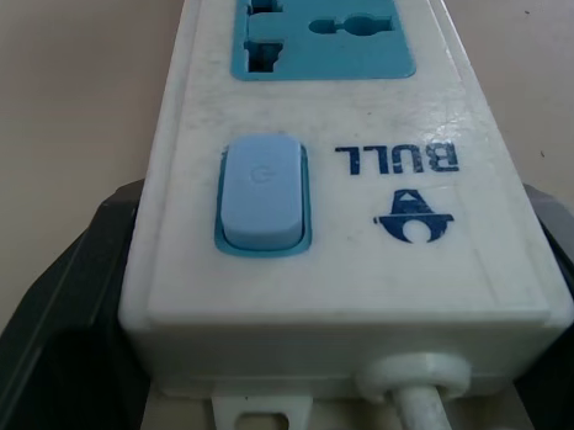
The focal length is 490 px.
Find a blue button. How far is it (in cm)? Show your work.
Location: (261, 211)
Opposite edges: (222, 192), (302, 192)
Span in the image = 302 − 222 = 80 px
Actual span ≈ 1.1 cm
Depth = focal length × actual span ÷ span in the image = 490 × 1.1 ÷ 80 = 6.7 cm
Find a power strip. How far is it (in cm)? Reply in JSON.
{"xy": [338, 242], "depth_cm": 6.3}
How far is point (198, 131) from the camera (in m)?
0.077
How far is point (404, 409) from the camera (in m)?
0.064
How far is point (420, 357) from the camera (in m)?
0.062
